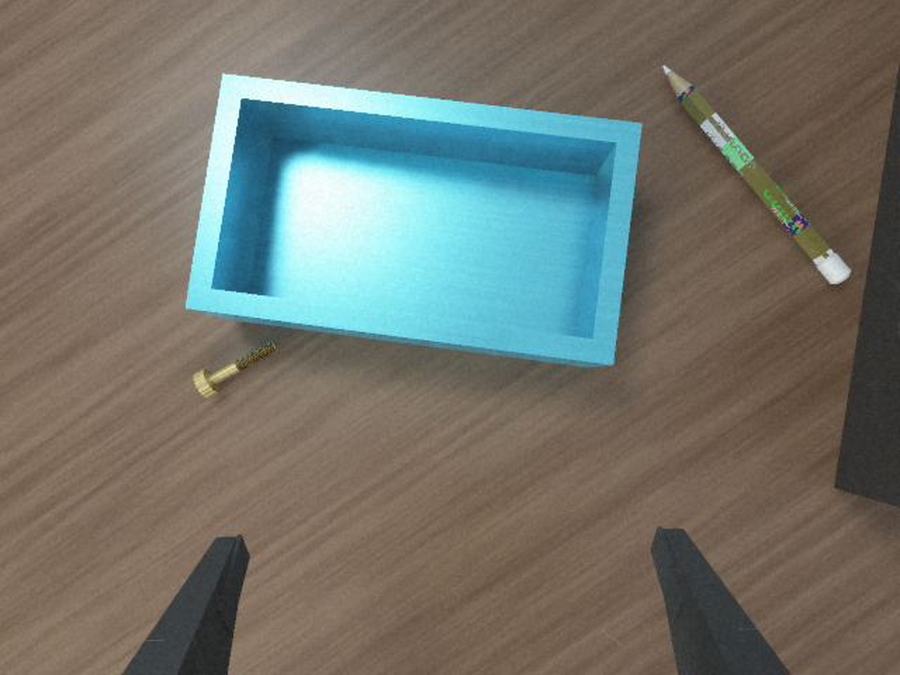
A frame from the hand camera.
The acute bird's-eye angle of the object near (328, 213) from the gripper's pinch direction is 9°.
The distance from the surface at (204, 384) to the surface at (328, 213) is 7.1 cm.
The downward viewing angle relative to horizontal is 86°.
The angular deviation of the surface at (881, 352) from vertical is 0°.
